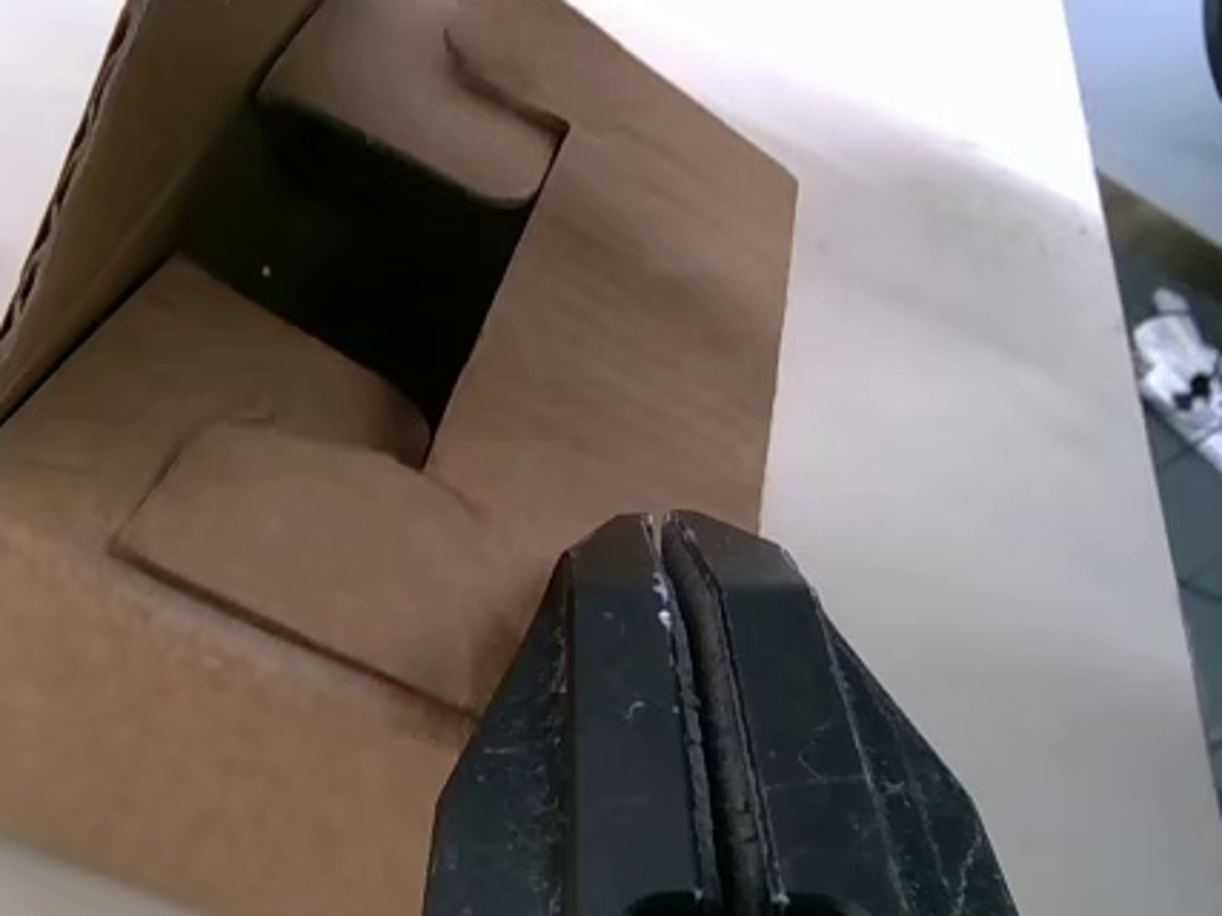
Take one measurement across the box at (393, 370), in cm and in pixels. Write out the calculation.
Physical size ≈ 12.4 cm
Edges: (168, 893), (554, 0)
Apparent size = sqrt((554 - 168)^2 + (893 - 0)^2) = 973 px
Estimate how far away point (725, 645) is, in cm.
7.0
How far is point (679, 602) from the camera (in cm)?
7.7
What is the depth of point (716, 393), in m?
0.131
